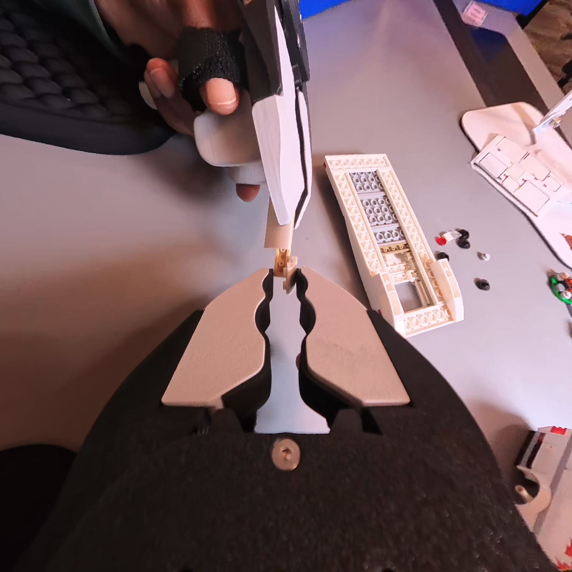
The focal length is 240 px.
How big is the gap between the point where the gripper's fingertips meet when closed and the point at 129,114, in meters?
0.159

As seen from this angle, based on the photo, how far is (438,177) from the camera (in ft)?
0.833

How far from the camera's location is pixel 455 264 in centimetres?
22.1

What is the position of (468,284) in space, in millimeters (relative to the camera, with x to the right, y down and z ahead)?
(165, -1, 217)

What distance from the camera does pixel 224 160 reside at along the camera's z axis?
0.131m

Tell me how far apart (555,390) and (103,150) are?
0.404m

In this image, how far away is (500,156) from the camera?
27.9cm

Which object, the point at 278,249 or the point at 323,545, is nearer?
the point at 323,545

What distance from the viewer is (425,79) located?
12.09 inches

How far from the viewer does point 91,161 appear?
6.70 inches

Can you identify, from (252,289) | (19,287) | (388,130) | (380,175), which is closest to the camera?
(252,289)

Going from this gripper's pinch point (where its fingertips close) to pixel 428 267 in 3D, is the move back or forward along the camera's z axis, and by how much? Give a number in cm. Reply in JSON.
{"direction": "forward", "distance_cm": 4.9}

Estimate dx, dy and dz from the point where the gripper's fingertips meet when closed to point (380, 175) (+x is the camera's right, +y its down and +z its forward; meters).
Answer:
(0.085, -0.090, 0.071)

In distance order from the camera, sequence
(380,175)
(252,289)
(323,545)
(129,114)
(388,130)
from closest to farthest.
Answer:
(323,545) < (252,289) < (129,114) < (380,175) < (388,130)

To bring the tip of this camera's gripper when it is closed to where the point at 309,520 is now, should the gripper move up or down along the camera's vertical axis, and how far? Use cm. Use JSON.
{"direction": "down", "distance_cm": 4.9}

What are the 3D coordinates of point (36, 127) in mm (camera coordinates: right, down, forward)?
(-163, -104, 157)

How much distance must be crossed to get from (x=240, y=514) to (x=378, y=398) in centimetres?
4.1

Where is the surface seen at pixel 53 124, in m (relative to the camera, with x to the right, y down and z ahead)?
(-0.152, -0.106, 0.157)

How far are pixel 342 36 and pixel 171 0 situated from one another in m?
0.271

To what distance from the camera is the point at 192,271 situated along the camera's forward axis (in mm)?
163

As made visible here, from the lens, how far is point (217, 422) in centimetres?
5.8

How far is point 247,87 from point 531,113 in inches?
17.55

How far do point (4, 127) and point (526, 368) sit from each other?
1.398ft

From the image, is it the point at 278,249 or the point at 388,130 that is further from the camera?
the point at 388,130

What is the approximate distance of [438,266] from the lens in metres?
0.187

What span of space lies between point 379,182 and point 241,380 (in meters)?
0.213

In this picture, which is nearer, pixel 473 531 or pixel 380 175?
pixel 473 531
